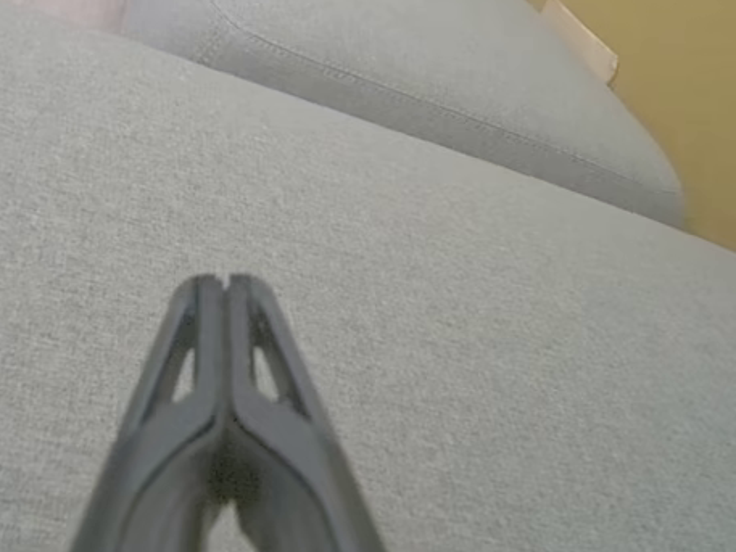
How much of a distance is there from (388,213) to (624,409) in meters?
0.13

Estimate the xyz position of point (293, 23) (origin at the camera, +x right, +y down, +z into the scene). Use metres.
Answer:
(-0.065, -0.223, 0.682)

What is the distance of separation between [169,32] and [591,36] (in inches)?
27.03

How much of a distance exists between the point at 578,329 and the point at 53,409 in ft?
0.81

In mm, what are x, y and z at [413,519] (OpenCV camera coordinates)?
(13, 73, 248)

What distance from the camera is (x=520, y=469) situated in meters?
0.29

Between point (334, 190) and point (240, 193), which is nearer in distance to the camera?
point (240, 193)

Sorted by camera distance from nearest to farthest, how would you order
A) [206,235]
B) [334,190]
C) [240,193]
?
[206,235], [240,193], [334,190]

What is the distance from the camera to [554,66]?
0.91 meters

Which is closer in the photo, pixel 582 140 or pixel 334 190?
pixel 334 190

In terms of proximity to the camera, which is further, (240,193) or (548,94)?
(548,94)

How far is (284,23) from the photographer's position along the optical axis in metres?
0.68

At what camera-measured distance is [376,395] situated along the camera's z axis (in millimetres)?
278

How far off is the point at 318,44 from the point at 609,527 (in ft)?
1.64

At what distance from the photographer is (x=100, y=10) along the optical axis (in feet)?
4.46

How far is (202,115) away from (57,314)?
178 mm

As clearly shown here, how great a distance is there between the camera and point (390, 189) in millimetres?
411

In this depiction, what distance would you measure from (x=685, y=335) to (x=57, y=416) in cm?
32.8

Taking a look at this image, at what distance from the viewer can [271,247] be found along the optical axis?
0.32 meters

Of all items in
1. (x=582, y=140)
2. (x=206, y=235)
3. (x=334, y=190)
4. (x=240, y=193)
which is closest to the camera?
(x=206, y=235)

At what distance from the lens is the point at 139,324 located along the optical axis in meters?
0.25

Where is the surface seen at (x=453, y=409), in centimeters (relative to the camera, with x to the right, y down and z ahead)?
(2.9, 4.7, 29.3)

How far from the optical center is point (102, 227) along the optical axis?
0.27 metres
